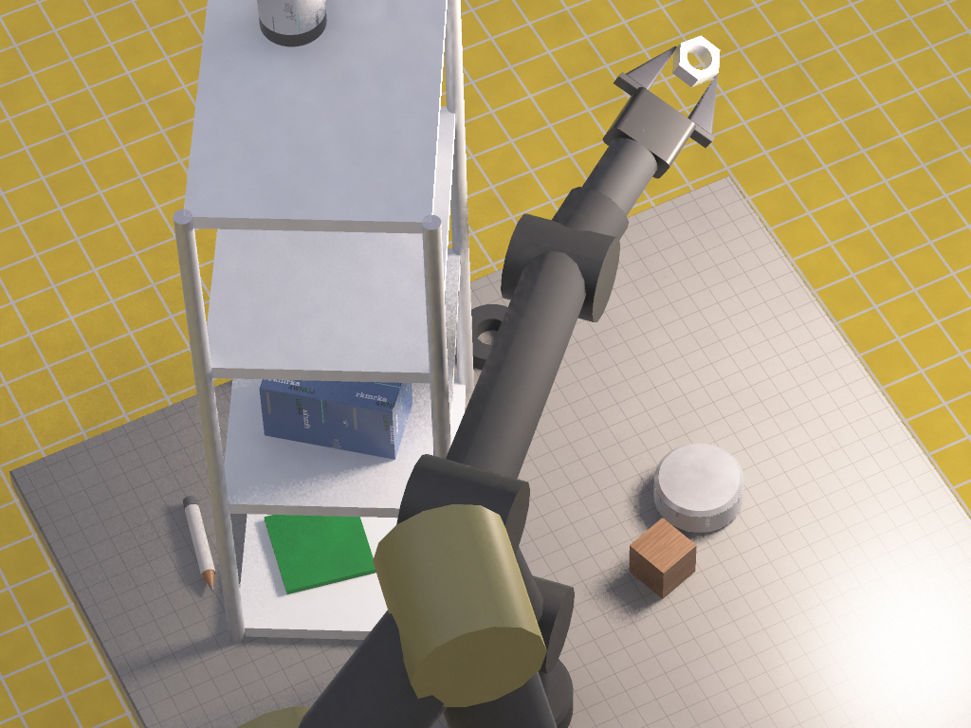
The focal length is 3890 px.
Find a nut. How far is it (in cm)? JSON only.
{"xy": [689, 72], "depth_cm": 357.5}
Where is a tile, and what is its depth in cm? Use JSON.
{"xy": [319, 550], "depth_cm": 365.7}
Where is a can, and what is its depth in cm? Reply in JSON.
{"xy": [698, 487], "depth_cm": 367.4}
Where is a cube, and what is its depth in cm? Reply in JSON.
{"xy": [662, 558], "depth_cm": 361.6}
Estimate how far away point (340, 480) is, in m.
3.463
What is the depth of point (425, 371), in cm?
327.9
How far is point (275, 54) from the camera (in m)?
3.221
